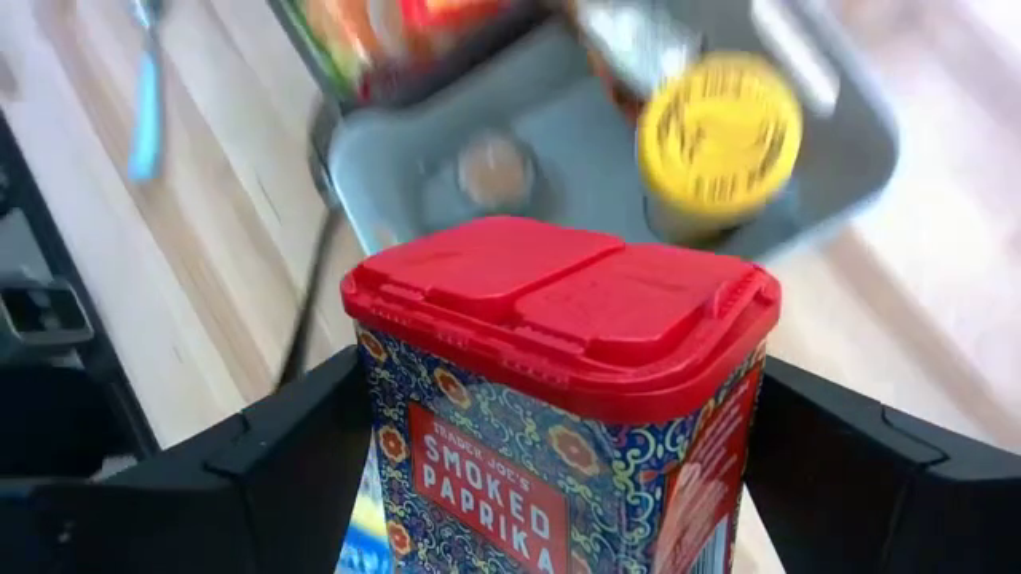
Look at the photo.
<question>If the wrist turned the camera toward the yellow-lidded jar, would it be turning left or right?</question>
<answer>right</answer>
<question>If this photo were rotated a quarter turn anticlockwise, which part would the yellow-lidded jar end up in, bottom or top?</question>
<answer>top</answer>
